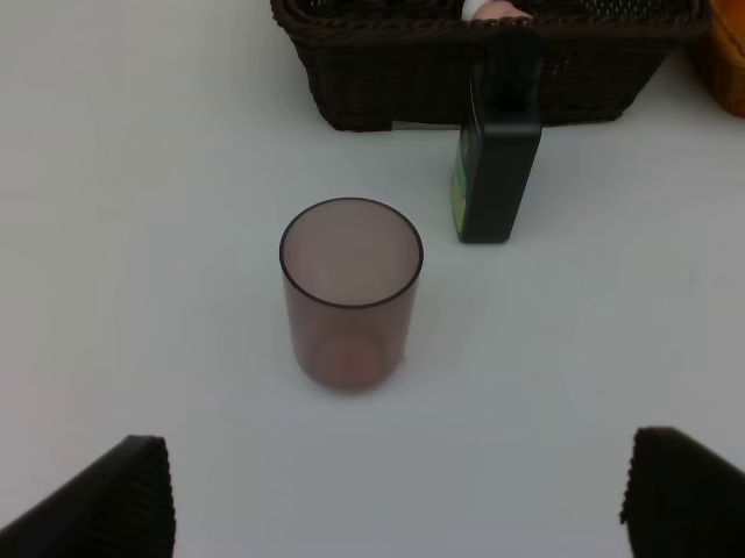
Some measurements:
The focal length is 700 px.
Sweeping your gaze from the left side of the picture, which of the green bottle located at (498,162) or the cup would you notice earlier?
the cup

Suppose the green bottle located at (498,162) stays put and the cup gets nudged away from it. Seen from the camera, does the cup slide right or left?
left

If you slide a card upward over the picture from the bottom, which of the green bottle located at (498,162) or the cup disappears sooner?
the cup

